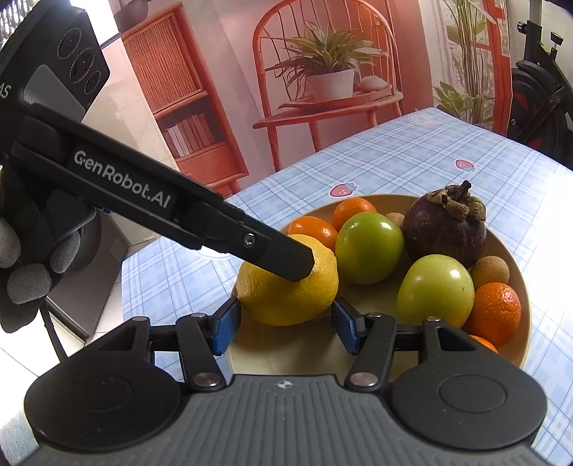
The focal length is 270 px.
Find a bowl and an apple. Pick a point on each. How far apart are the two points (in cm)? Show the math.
Bowl: pixel (309, 348), depth ≈ 15.9 cm
Apple: pixel (369, 248), depth ≈ 15.7 cm
Gap across the image ≈ 7.3 cm
Depth gap = 15.9 − 15.7 = 0.2 cm
Distance = √(gap across the image² + depth gap²) = √(7.3² + 0.2²) = 7.3 cm
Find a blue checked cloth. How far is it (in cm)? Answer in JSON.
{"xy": [422, 151], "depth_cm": 31.0}
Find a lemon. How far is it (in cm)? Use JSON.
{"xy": [273, 300], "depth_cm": 12.4}
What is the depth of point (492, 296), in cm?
10.9
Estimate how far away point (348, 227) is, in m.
0.17
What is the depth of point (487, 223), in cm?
19.1
